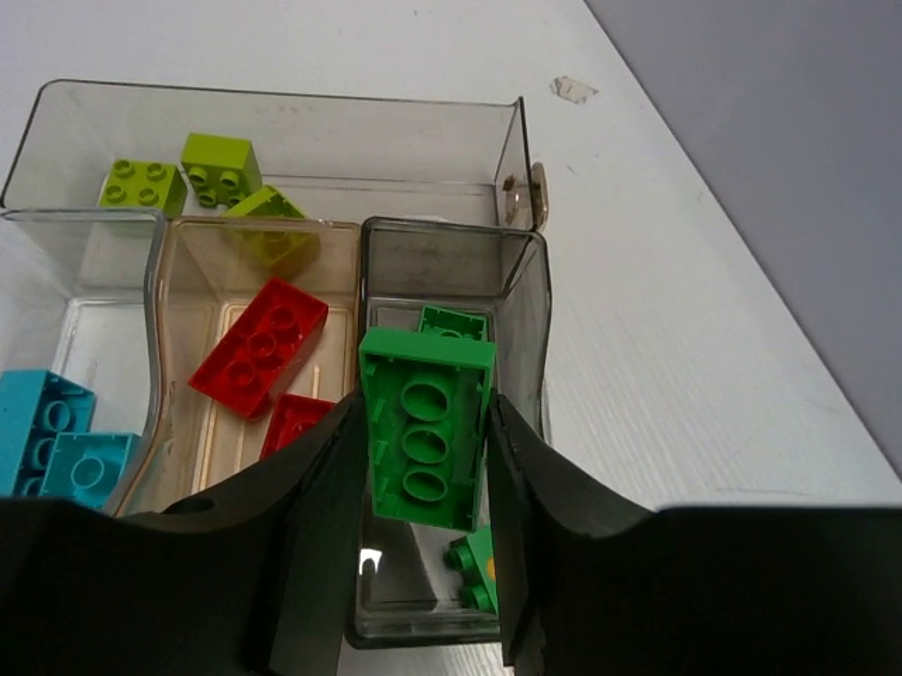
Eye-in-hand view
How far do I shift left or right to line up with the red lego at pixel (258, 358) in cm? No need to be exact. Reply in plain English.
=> The lateral move that lines the hand up with the red lego at pixel (258, 358) is 8 cm to the left.
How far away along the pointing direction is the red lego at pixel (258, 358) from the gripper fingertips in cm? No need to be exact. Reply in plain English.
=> The approach-axis offset between the TCP and the red lego at pixel (258, 358) is 7 cm.
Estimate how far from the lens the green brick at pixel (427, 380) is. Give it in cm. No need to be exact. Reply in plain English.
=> The green brick at pixel (427, 380) is at a depth of 13 cm.
